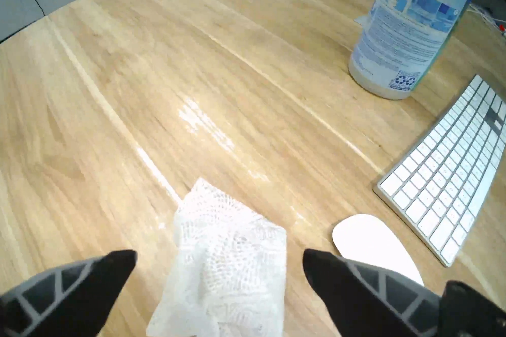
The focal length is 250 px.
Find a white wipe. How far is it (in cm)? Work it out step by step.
Pixel: (224, 288)
Opposite edges: (163, 293), (283, 323)
Size in the image = √((283 - 163)² + (323 - 293)²) = 124 px
Real size ≈ 10.4 cm
Depth = focal length × real size / size in the image = 250 × 10.4 / 124 = 21.0 cm
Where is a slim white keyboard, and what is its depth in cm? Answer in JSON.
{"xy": [437, 189], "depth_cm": 24.5}
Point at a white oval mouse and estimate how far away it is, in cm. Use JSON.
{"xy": [362, 238], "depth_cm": 21.6}
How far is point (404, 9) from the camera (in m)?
0.219
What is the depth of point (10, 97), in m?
0.324
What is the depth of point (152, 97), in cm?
31.3
